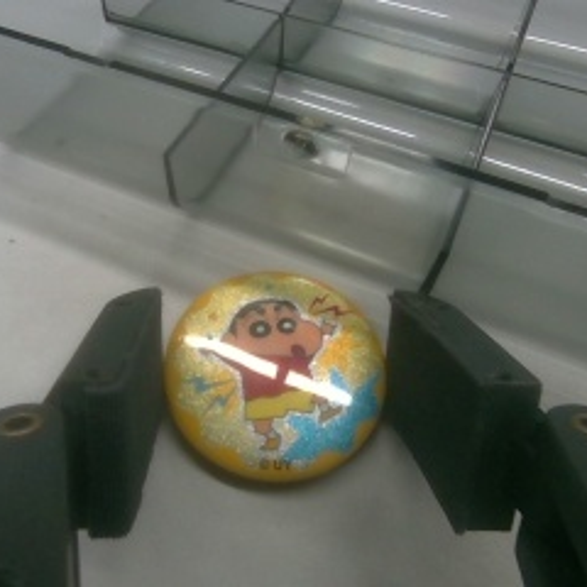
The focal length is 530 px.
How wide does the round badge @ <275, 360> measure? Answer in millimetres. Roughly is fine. ~36 millimetres
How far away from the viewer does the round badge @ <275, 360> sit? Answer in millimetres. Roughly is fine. ~88 millimetres
